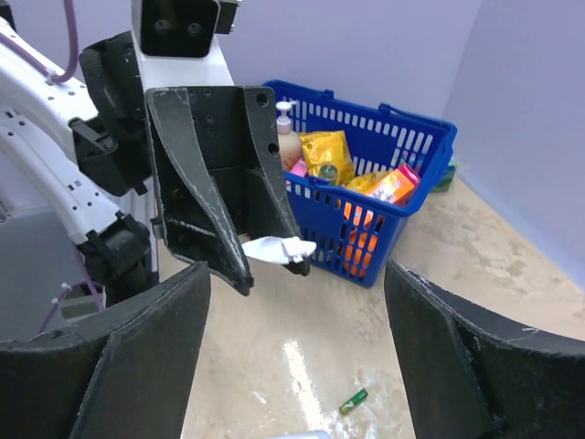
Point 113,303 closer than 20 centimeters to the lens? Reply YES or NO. NO.
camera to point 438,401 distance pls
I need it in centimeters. I'd say 9.1 centimeters.
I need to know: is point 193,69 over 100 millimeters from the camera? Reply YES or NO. YES.
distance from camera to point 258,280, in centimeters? The depth is 62.5 centimeters.
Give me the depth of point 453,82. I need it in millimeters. It's 879 millimeters away.
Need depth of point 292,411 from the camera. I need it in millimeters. 465 millimeters.
